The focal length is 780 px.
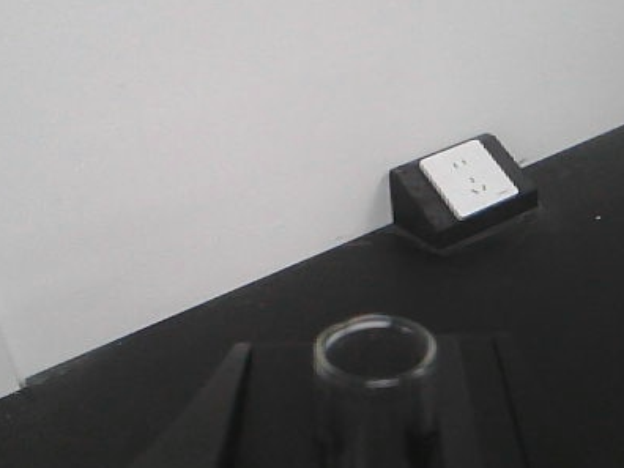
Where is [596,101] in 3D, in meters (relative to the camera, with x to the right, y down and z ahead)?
(0.367, -0.171, 0.977)

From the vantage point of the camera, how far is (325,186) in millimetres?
818

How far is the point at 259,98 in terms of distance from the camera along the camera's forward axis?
0.741 m

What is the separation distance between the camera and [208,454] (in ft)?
0.300

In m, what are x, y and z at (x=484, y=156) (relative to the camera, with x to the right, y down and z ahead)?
(0.196, -0.087, 0.865)

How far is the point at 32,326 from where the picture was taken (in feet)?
2.357

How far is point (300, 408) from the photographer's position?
10.8 centimetres

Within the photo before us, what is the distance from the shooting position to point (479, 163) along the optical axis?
0.860 meters

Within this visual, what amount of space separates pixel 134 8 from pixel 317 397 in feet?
1.990

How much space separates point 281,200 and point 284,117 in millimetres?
88

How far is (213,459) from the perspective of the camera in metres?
0.090

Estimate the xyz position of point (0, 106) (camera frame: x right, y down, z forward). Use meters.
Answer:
(-0.245, -0.101, 0.634)

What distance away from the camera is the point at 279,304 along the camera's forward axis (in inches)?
30.51

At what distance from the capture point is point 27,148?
25.86 inches

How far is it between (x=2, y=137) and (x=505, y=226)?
0.502 metres

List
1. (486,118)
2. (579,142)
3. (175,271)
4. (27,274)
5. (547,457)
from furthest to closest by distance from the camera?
(579,142)
(486,118)
(175,271)
(27,274)
(547,457)

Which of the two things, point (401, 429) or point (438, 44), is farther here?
point (438, 44)

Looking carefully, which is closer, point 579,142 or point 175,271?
point 175,271

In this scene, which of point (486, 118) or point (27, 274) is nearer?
point (27, 274)

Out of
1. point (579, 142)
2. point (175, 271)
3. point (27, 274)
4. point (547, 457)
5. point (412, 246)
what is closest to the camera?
point (547, 457)

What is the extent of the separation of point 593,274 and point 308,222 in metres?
0.294

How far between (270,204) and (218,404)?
2.266 ft
